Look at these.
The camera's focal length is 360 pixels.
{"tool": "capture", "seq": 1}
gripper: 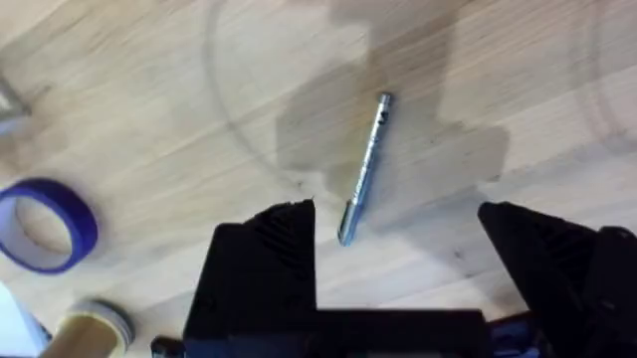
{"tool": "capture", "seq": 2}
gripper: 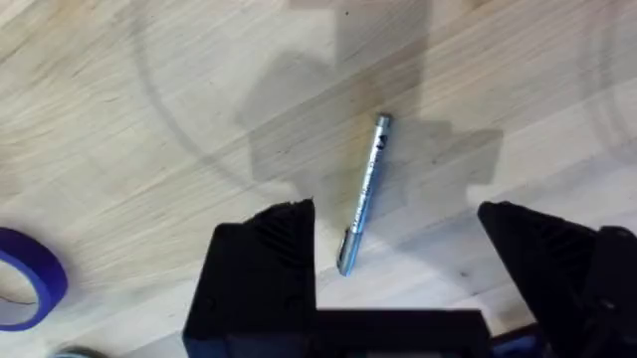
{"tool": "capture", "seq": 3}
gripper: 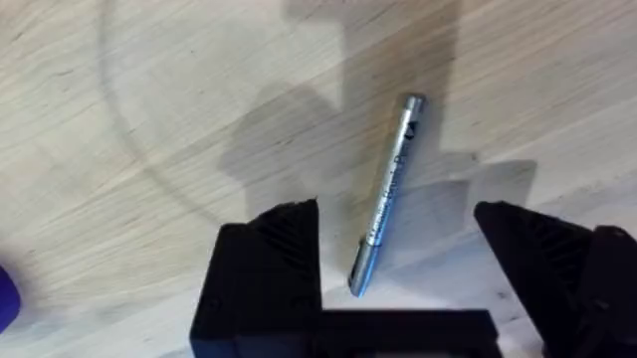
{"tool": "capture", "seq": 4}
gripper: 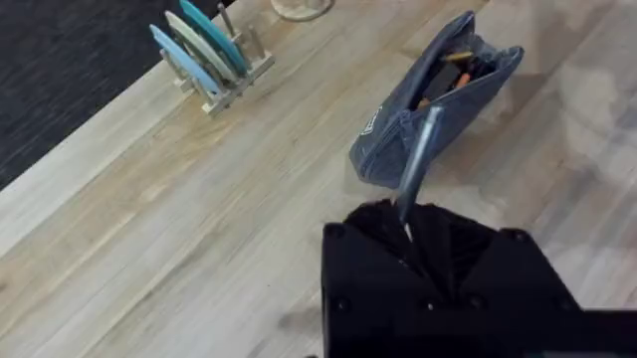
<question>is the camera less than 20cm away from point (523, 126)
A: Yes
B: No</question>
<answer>B</answer>
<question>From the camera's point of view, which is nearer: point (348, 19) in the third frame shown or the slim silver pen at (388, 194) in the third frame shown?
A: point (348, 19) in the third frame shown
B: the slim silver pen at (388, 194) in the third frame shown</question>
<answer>A</answer>
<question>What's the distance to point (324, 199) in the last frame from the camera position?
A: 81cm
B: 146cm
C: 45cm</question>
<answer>C</answer>
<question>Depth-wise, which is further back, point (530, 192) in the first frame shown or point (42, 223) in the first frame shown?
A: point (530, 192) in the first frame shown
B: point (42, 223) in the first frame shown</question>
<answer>B</answer>
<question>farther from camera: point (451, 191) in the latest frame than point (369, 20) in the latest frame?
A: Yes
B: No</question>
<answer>B</answer>
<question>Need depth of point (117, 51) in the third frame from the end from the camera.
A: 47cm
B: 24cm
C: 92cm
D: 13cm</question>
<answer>B</answer>
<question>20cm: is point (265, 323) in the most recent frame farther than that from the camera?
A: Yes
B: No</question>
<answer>A</answer>
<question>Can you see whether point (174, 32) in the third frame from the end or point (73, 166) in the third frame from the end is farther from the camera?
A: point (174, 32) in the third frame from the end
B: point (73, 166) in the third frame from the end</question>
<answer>B</answer>
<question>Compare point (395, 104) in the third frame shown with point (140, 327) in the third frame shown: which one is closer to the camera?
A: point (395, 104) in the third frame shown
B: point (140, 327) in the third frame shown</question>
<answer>A</answer>
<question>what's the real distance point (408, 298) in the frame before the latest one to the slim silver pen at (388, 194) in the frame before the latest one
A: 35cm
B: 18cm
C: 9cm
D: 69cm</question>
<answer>C</answer>
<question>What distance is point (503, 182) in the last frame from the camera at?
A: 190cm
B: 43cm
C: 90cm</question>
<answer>B</answer>
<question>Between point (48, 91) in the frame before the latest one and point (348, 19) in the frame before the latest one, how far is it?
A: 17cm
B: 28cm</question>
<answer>A</answer>
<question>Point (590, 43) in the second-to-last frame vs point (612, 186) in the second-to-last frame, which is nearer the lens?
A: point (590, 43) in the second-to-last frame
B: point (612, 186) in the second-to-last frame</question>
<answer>A</answer>
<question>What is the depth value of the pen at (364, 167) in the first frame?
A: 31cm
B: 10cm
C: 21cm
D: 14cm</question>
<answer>A</answer>
